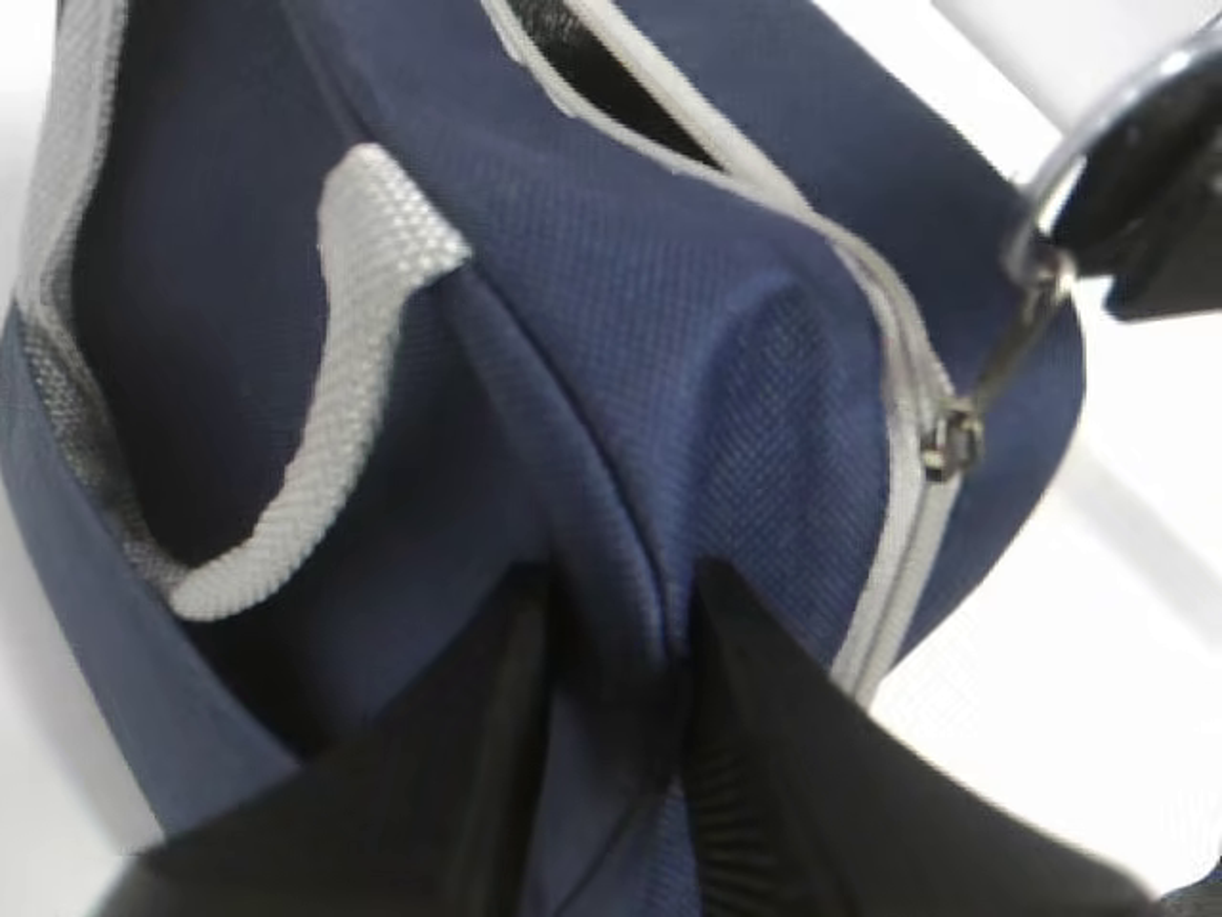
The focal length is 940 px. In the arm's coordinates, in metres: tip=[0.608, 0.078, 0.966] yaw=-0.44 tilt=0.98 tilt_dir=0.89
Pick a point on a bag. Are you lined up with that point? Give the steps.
Bag: pixel (426, 306)
Going straight down, the gripper lands at: (628, 674)
Offset right in the picture ≈ -0.034 m
Offset up in the picture ≈ 0.036 m
Picture right, in the arm's axes = (cos(yaw), sin(yaw)) = (cos(-0.44), sin(-0.44)) = (0.905, -0.426)
Picture up, in the arm's axes = (-sin(yaw), cos(yaw)) = (0.426, 0.905)
Move = offset right · picture right + offset up · picture up = -0.034 · (0.905, -0.426) + 0.036 · (0.426, 0.905) = (-0.015, 0.047) m
Target = tip + move = (0.608, 0.078) + (-0.015, 0.047) = (0.593, 0.125) m
Distance to move = √((-0.015)² + 0.047²) = 0.049 m
Lined up (within 0.02 m)? 0.049 ≥ 0.02, so no
